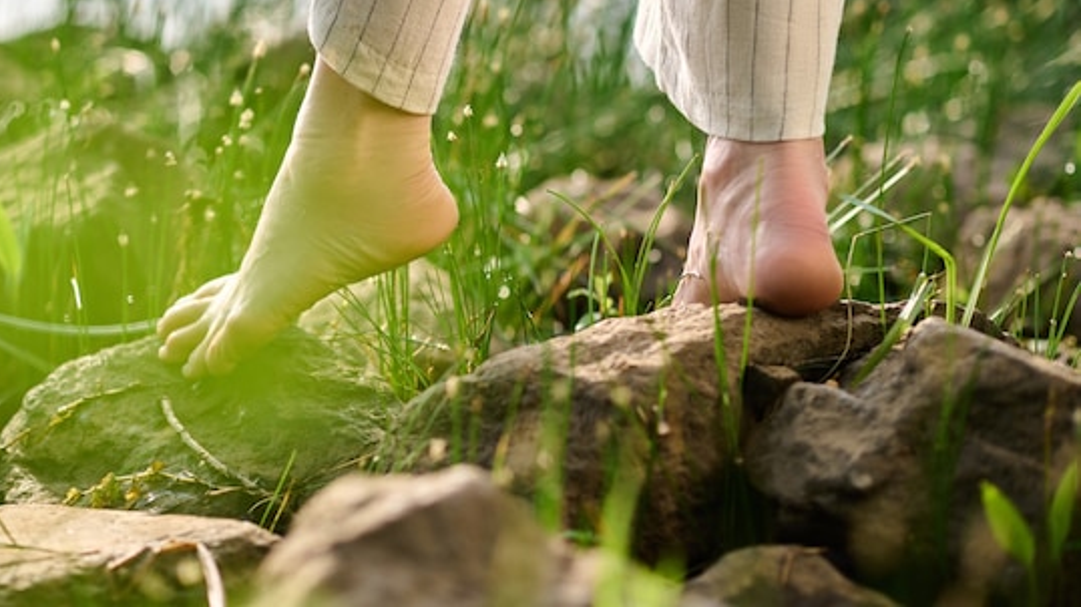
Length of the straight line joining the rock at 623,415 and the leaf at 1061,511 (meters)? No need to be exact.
Between the rock at 623,415 and the leaf at 1061,511, the distance is 0.31 m.
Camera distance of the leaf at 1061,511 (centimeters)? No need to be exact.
The z-distance from the camera to the leaf at 1061,511 is 143 cm.
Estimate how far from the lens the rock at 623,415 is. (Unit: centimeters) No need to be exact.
The rock at 623,415 sits 160 cm from the camera.
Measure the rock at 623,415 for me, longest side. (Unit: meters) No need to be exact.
From one end to the other, the rock at 623,415 is roughly 0.35 m.
